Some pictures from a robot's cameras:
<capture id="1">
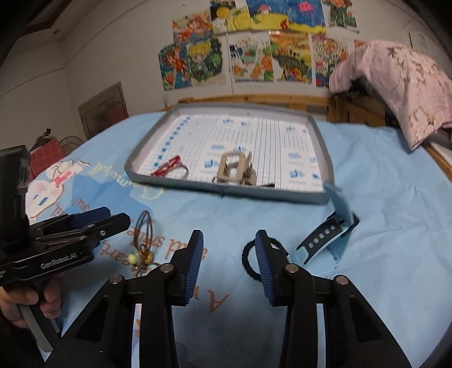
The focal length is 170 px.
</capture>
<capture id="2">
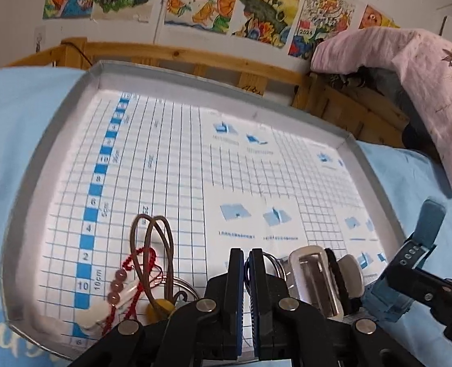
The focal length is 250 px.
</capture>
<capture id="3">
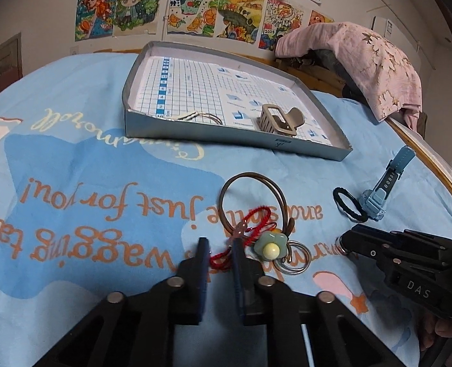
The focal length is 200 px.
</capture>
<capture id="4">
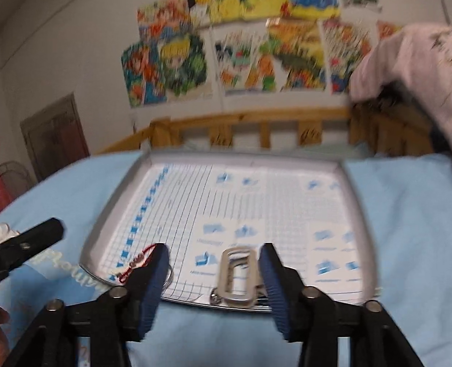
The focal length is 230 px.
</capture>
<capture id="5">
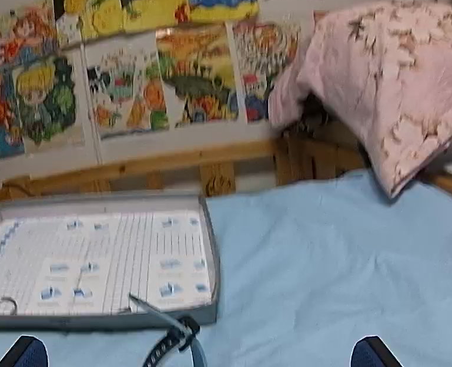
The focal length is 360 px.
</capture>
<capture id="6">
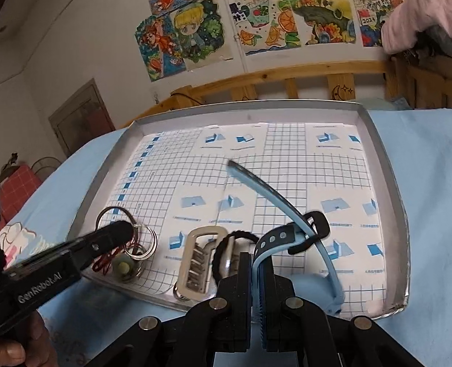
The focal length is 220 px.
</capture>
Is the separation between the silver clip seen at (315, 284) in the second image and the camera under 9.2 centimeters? No.
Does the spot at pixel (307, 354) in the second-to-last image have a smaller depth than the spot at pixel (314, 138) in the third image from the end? Yes.
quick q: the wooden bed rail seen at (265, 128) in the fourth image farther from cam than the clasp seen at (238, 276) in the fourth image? Yes.
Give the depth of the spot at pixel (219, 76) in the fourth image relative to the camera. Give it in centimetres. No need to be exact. Around 105 centimeters.
